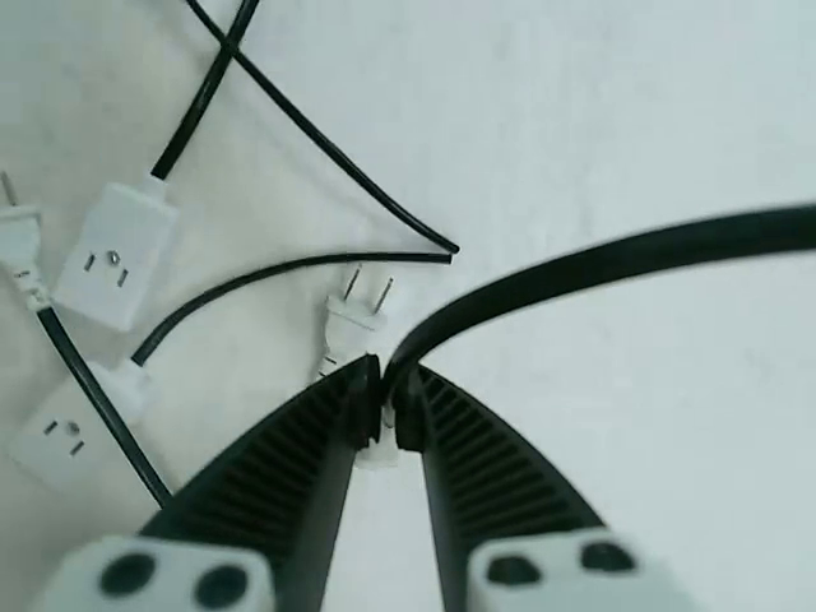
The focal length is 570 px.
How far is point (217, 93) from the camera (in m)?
0.208
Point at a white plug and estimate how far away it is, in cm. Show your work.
Position in the image: (120, 251)
Edges: (90, 318), (154, 178)
Size in pixels = sqrt((154 - 90)**2 + (318 - 178)**2) = 154 px
Physical size ~ 5.5 cm
Depth = focal length * physical size / size in pixels = 570 * 5.5 / 154 = 20.4 cm
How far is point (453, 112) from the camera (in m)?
0.213
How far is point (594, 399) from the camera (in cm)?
23.5
